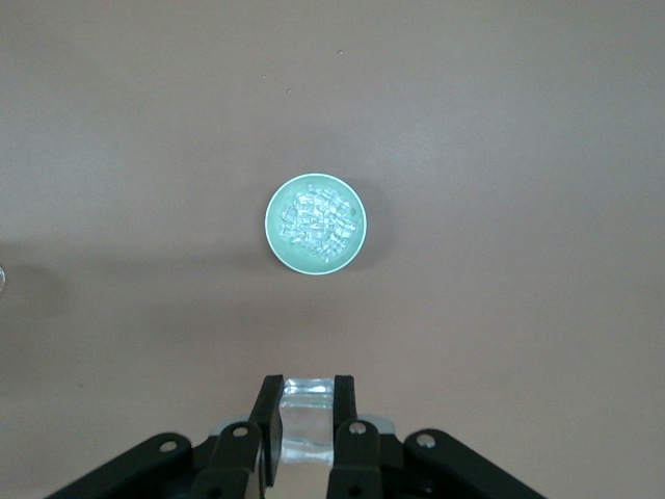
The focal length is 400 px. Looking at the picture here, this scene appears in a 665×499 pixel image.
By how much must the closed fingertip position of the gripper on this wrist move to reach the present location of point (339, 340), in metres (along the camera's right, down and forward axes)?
(0.017, 0.076, 0.447)

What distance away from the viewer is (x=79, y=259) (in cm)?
60.5

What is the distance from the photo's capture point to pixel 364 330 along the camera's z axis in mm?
607

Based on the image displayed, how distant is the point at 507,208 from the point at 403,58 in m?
0.254

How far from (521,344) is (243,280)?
428 mm

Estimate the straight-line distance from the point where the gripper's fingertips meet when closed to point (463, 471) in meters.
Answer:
0.080

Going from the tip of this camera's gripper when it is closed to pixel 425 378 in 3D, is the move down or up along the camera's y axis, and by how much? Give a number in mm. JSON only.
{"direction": "down", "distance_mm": 136}

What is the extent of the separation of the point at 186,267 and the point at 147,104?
9.43 inches

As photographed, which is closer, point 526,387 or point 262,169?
point 262,169

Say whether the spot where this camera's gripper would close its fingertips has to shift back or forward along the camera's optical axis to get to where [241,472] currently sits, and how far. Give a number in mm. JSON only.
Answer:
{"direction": "back", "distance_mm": 71}

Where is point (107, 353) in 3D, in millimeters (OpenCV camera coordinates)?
(-357, 162, 627)

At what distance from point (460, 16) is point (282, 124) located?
0.920 feet

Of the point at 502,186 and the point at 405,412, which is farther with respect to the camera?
the point at 405,412

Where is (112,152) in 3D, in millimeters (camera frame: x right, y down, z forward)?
(-322, -143, 579)

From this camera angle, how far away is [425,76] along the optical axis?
548 mm

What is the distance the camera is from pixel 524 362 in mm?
607

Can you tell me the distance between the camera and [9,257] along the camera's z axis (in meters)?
0.609

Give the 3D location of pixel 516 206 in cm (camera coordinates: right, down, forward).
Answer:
(25.9, -6.4, 57.1)

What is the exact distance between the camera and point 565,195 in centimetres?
56.6

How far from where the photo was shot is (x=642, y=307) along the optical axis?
1.926 ft

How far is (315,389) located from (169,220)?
513 mm

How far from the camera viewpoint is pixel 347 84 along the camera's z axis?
55.3cm

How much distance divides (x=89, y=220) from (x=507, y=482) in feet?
2.145

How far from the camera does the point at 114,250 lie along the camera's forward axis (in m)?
0.601

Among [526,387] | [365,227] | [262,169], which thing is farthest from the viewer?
[526,387]

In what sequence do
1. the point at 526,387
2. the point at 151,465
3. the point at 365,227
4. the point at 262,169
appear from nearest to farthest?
1. the point at 151,465
2. the point at 365,227
3. the point at 262,169
4. the point at 526,387
